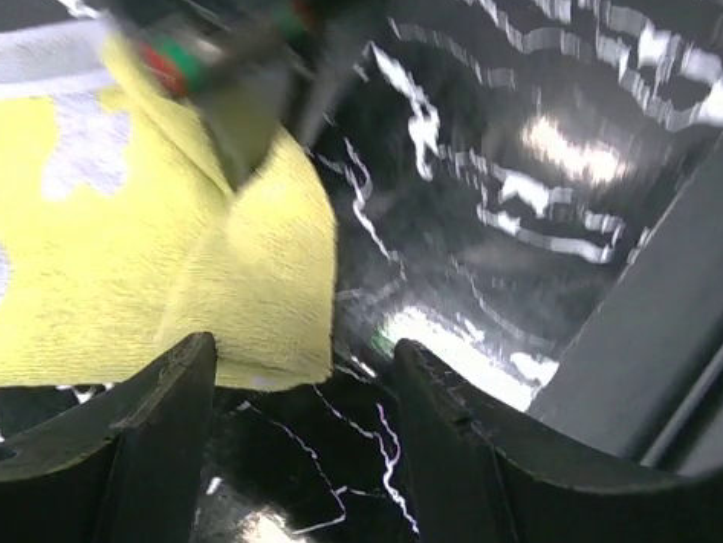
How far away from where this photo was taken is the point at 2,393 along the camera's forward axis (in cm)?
19.4

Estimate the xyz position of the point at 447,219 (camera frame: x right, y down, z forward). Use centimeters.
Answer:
(2.7, -1.7, 19.7)

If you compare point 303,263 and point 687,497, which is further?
point 303,263

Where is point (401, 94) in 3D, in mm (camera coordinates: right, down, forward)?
(13, -60, 205)

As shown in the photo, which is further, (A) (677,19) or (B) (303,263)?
(A) (677,19)

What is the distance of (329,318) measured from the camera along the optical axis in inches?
7.13

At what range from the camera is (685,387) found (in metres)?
0.186

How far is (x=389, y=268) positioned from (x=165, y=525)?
113 millimetres

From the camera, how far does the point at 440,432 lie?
106 millimetres

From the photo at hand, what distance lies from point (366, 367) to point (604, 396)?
0.073 meters

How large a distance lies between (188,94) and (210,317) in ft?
0.274

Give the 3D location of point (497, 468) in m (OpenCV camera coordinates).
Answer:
(0.017, 0.025, 0.077)

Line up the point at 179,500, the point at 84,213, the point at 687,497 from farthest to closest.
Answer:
the point at 84,213 > the point at 179,500 > the point at 687,497

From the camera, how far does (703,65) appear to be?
202 mm

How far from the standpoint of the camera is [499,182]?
198 millimetres

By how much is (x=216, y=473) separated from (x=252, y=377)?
0.036 m

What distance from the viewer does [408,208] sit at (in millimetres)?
198

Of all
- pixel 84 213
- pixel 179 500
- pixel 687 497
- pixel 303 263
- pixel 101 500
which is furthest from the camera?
pixel 84 213

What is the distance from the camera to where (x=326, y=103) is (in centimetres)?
15.5

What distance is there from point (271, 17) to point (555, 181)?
123 mm

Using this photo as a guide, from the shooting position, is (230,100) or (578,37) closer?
(230,100)

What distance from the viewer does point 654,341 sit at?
18.9 centimetres
